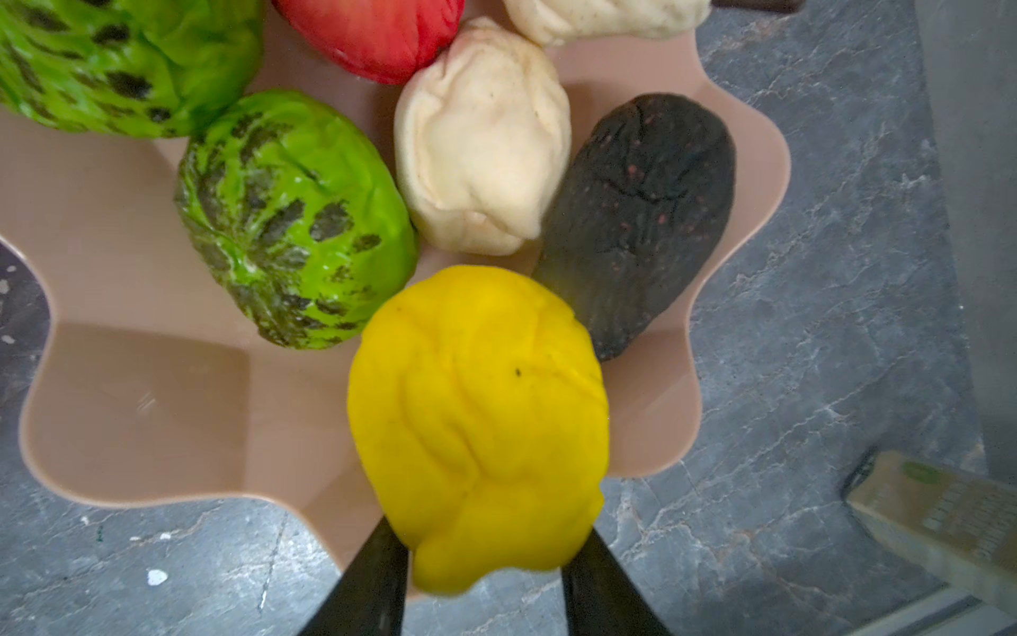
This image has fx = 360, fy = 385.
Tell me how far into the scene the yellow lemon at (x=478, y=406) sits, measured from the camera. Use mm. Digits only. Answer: 69
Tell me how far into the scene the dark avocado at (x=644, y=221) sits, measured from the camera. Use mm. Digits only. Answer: 103
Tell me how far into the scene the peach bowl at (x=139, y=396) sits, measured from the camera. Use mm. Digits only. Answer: 110
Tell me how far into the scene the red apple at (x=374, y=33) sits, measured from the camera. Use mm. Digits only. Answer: 105
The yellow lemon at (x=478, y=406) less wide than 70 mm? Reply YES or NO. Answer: YES
